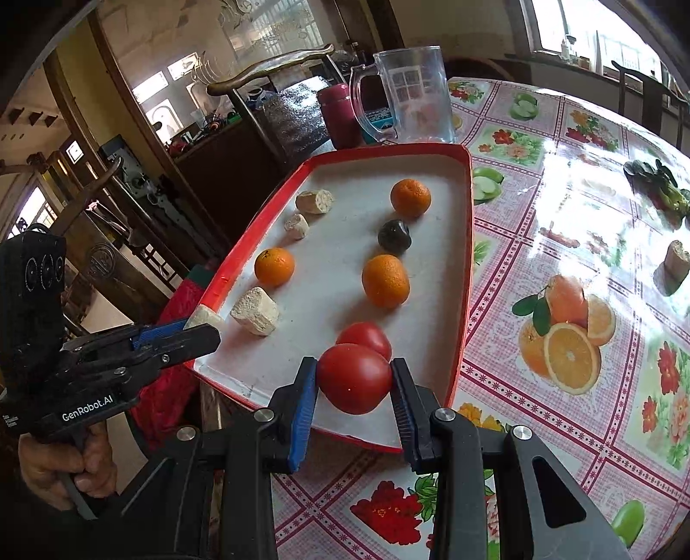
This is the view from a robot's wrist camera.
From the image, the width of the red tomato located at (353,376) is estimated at 1.3 inches.
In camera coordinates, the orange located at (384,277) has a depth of 6.3 inches.
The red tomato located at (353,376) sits 4.1 inches from the camera.
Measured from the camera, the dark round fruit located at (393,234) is 7.7 inches away.
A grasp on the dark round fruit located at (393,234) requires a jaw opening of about 1.0 inches.
